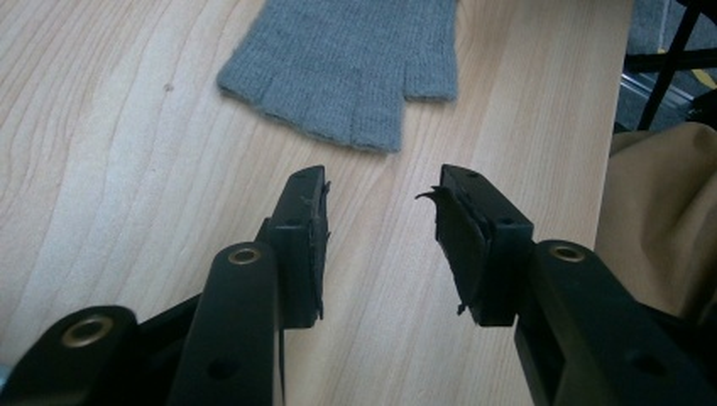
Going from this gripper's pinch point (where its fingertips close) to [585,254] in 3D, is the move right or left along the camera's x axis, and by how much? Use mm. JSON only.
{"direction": "right", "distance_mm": 37}

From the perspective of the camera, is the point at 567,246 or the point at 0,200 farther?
the point at 0,200

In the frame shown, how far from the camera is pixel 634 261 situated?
21.4 centimetres

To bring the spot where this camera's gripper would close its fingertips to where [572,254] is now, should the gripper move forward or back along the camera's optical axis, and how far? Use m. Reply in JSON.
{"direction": "back", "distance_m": 0.038}

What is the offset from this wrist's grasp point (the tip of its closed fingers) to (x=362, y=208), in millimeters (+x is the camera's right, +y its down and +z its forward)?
(-8, -5, 65)

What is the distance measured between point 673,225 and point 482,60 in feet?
0.49

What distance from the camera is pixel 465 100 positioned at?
205mm

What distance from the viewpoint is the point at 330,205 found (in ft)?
0.57

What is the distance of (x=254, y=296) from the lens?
0.212 feet

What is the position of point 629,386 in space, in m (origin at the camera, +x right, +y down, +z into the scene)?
(0.035, 0.024, 0.047)

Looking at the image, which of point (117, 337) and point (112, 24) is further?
point (112, 24)

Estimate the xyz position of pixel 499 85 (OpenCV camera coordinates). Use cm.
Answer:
(8.2, -6.9, 21.3)

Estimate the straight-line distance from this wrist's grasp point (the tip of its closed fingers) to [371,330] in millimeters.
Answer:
72

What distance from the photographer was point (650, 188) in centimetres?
23.2

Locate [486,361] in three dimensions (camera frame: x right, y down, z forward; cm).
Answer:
(6.0, 7.5, 17.3)

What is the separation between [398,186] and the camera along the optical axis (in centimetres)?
18.5

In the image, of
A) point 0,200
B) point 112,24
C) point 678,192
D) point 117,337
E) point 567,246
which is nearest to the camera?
point 117,337

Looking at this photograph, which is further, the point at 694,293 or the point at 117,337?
the point at 694,293

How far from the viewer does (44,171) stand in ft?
0.50

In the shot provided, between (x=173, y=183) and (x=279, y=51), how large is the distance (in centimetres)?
8.3

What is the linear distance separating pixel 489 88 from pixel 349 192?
4.15 inches

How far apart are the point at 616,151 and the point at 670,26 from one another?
1.22 metres

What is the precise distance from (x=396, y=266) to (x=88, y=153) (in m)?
0.15

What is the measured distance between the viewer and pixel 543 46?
22.7cm

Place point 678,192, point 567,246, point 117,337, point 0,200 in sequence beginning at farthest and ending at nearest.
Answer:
point 678,192
point 0,200
point 567,246
point 117,337

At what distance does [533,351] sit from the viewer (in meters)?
0.07
